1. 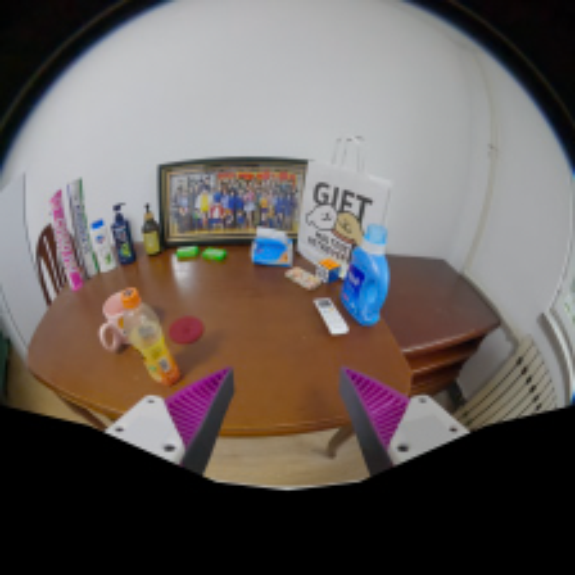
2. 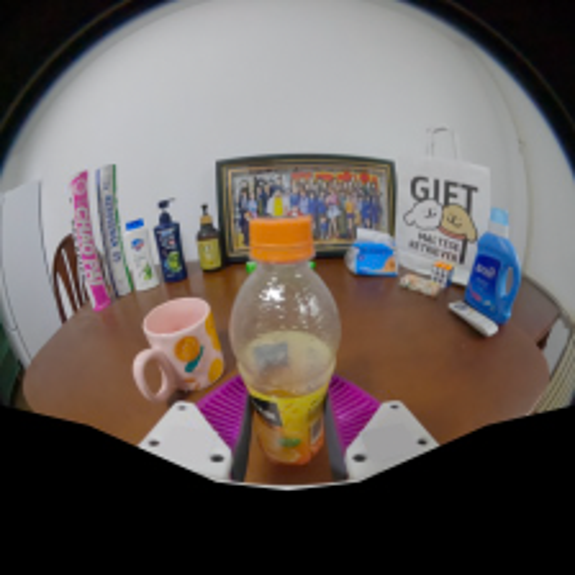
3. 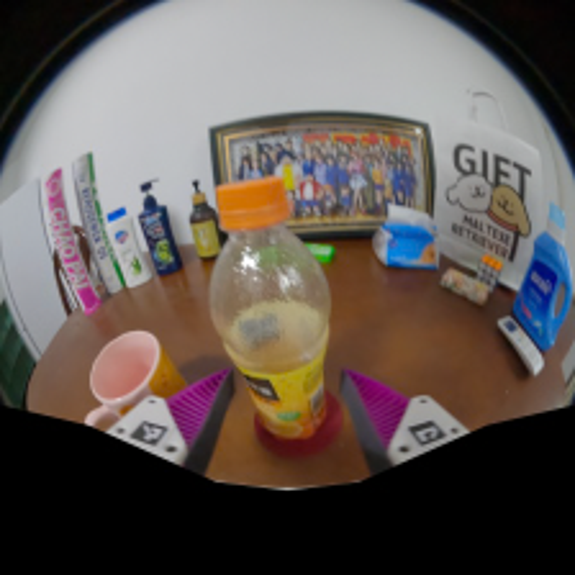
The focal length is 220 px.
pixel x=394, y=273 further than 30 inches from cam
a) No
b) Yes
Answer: a)
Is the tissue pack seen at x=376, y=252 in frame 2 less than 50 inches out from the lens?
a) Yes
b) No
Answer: a)
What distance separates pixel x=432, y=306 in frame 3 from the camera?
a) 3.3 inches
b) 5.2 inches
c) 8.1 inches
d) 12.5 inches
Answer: d)
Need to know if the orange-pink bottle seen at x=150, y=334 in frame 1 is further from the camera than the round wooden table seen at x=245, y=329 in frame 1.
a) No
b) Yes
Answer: a)
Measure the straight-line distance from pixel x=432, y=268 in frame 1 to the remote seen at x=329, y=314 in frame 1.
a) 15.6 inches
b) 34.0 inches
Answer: b)
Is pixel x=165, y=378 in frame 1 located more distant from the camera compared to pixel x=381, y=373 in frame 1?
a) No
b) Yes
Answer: a)
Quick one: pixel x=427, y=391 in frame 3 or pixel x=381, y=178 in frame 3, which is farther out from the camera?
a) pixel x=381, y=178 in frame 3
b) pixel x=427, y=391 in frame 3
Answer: a)
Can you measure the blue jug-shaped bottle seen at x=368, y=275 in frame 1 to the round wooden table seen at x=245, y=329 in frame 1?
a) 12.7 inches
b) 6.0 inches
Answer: a)
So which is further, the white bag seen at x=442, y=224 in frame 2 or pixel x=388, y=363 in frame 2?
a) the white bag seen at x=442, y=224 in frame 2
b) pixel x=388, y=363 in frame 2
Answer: a)
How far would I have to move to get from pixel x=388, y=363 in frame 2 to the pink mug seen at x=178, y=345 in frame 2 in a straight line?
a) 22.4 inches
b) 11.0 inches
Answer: b)
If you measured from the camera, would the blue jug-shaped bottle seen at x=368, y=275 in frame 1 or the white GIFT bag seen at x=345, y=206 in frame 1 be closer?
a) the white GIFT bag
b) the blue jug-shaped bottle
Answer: b)
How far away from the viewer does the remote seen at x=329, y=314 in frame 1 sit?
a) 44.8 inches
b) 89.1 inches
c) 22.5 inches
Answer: c)
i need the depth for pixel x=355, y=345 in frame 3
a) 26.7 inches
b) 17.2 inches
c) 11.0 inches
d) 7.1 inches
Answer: c)
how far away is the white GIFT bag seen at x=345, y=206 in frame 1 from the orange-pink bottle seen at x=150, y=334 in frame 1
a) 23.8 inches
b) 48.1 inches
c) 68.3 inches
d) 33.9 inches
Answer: a)
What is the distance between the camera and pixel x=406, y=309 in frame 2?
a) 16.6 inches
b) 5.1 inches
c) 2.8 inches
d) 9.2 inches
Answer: a)
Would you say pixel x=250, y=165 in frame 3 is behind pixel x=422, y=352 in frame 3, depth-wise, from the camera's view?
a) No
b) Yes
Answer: b)
